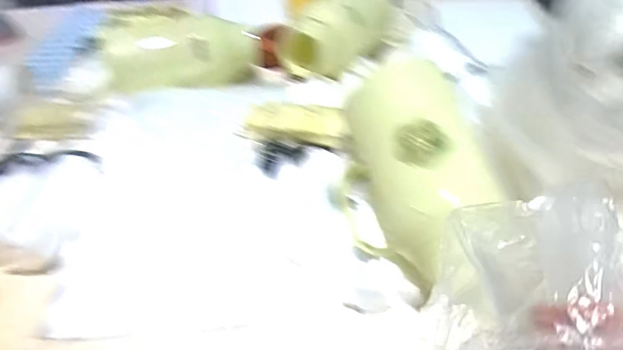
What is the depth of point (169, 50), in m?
0.736
